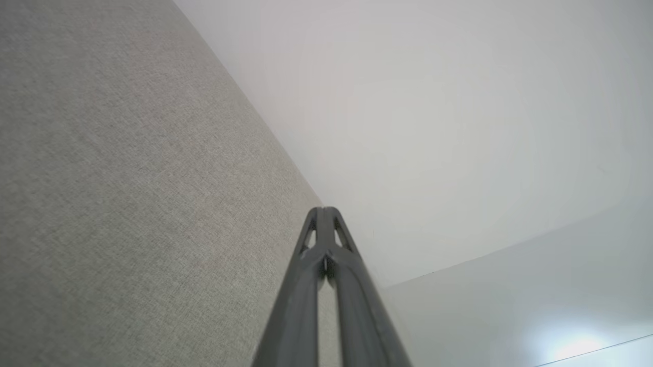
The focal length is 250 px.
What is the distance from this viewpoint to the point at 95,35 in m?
0.22

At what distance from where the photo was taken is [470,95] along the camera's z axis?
1.829 feet

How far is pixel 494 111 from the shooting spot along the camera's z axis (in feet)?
1.87

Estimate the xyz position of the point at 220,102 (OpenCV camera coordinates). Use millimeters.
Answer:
(-142, -97, 343)

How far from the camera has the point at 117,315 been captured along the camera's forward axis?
14.4 cm

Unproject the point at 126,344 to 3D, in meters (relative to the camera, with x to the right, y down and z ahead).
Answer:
(-0.117, 0.101, 0.142)

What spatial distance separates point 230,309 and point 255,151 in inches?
8.12

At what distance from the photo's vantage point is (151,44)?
0.28 metres

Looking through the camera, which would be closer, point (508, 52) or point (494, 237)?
point (508, 52)

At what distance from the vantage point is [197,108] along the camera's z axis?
0.953 feet

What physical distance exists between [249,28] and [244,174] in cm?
38.7

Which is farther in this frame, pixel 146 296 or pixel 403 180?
pixel 403 180

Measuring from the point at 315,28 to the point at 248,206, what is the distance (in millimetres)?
416

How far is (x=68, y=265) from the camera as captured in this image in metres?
0.14

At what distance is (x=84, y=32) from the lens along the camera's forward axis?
21.1cm

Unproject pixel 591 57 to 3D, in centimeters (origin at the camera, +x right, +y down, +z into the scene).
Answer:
(54.3, -23.6, 48.4)

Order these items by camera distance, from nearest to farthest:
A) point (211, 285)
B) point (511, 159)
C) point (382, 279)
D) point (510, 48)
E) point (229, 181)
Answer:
1. point (211, 285)
2. point (229, 181)
3. point (510, 48)
4. point (511, 159)
5. point (382, 279)

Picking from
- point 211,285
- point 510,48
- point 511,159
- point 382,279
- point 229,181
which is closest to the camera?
point 211,285

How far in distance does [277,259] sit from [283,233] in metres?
0.04

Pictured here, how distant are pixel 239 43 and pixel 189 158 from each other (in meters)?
0.41

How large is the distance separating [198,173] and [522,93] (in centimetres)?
65.3

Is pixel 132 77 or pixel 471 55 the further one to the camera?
pixel 471 55

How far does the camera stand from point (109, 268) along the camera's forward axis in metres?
0.15
